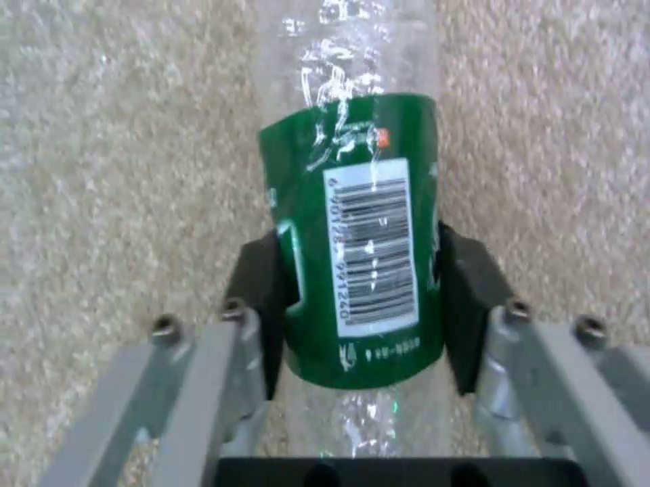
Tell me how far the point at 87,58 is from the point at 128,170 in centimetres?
4.3

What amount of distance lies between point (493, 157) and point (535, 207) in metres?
0.02

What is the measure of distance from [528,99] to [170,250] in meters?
0.16

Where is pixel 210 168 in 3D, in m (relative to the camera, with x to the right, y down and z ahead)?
(-0.050, -0.025, 0.143)

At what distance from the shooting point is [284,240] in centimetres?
10.1

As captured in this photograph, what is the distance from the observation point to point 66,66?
14.6 cm

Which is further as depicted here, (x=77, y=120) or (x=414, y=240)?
(x=77, y=120)

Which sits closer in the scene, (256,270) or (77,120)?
(256,270)

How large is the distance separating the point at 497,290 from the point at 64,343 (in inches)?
6.84

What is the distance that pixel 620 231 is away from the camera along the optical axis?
0.14 meters

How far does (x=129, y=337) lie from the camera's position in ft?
0.47

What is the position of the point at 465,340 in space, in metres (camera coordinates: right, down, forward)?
(0.039, 0.020, 0.092)

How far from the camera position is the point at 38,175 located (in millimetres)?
147

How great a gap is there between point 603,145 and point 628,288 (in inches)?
1.85

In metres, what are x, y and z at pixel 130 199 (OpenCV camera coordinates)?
(-0.086, -0.015, 0.145)

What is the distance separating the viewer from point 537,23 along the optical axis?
0.14 m

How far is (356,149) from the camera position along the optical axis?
90mm

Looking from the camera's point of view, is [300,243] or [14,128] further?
[14,128]

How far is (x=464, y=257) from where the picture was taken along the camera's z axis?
0.10m

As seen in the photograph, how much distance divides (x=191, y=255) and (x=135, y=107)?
2.20 inches

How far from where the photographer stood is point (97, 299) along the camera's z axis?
0.477 ft
